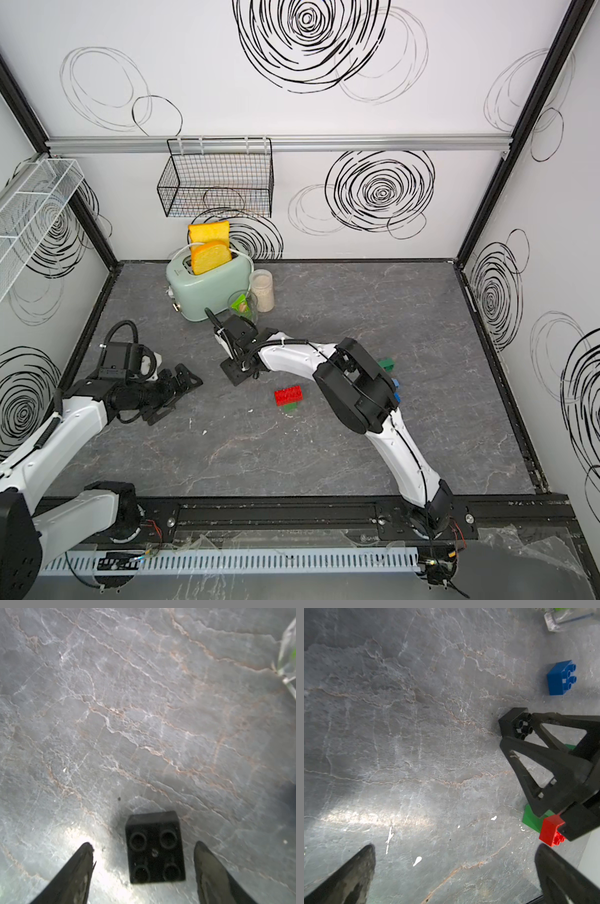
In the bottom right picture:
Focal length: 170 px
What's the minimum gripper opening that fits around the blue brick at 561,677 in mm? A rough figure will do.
approximately 39 mm
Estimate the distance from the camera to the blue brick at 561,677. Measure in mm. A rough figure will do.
approximately 221 mm
